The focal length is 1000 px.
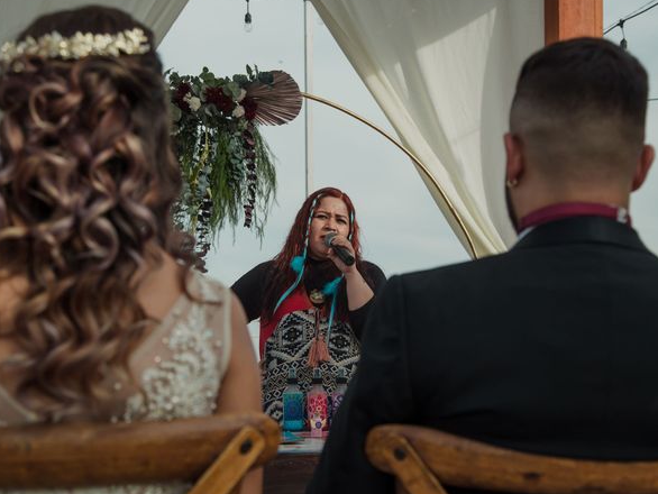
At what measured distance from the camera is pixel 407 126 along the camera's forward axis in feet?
13.6

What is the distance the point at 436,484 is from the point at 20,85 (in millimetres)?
823

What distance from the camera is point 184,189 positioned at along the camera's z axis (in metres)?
3.72

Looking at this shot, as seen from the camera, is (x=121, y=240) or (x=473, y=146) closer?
(x=121, y=240)

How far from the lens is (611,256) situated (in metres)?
1.57

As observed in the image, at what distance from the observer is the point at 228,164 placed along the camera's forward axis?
3.81 metres

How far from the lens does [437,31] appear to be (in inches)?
165

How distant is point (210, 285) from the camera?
5.14 feet

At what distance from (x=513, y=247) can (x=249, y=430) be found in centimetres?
55

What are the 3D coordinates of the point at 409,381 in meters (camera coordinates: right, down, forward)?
(0.12, 0.20, 1.50)

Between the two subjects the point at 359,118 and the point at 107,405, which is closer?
the point at 107,405

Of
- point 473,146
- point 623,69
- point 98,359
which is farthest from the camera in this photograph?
point 473,146

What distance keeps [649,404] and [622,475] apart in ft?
0.47

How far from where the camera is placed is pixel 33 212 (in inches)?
55.8

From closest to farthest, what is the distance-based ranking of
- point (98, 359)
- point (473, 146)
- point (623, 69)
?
point (98, 359)
point (623, 69)
point (473, 146)

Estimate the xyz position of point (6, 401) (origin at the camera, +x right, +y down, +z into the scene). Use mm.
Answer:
(-446, 213, 1387)

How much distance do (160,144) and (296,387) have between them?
2.18 m

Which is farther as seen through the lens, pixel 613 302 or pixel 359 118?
pixel 359 118

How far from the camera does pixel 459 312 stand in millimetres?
1524

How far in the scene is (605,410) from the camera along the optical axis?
145cm

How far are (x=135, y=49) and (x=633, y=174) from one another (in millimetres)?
833

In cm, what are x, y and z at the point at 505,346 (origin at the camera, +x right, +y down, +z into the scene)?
(26, 15, 149)

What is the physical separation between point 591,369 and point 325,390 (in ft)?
7.58
